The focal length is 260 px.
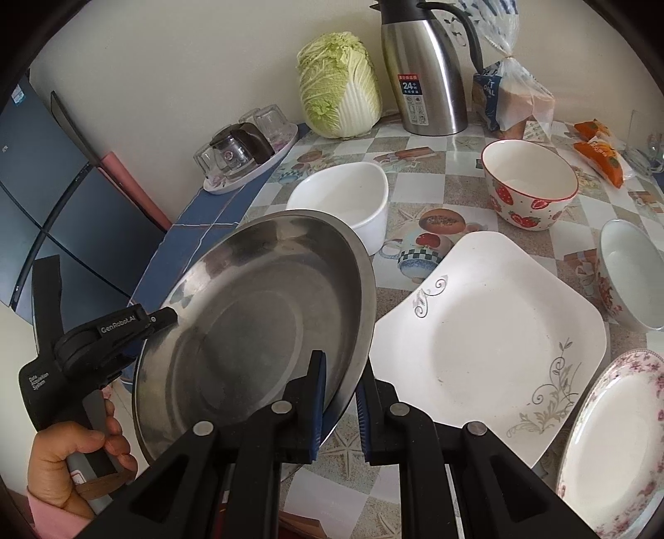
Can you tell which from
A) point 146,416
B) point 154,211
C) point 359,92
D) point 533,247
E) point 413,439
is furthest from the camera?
point 154,211

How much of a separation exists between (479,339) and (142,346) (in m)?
0.31

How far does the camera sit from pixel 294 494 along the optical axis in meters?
0.17

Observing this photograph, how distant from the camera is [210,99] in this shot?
52.3 cm

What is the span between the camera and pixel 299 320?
0.18 m

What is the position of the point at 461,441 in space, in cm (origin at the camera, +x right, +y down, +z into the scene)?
(4.0, 4.8, 6.4)

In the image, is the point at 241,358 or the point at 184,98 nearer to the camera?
the point at 241,358

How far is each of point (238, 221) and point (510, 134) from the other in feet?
1.58

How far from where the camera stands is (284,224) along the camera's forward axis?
20.4 cm

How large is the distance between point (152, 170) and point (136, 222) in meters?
0.33

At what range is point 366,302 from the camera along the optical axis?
0.12 m

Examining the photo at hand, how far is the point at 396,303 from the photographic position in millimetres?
234

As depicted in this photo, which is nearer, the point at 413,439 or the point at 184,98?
the point at 413,439

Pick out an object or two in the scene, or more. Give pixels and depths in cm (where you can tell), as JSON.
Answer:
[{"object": "bread bag", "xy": [515, 95]}, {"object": "cabbage", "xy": [340, 83], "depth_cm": 30.4}, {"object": "white bowl", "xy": [345, 199], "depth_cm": 30.3}, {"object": "large round steel plate", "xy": [257, 311], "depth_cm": 20.0}, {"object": "steel thermos", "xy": [423, 71]}, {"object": "floral bowl", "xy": [631, 274]}]

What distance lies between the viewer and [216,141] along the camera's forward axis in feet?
1.39

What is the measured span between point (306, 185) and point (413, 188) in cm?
13.8

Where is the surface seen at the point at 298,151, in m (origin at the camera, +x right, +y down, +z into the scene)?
(-0.078, -0.291, 0.463)

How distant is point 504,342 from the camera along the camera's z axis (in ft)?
0.57
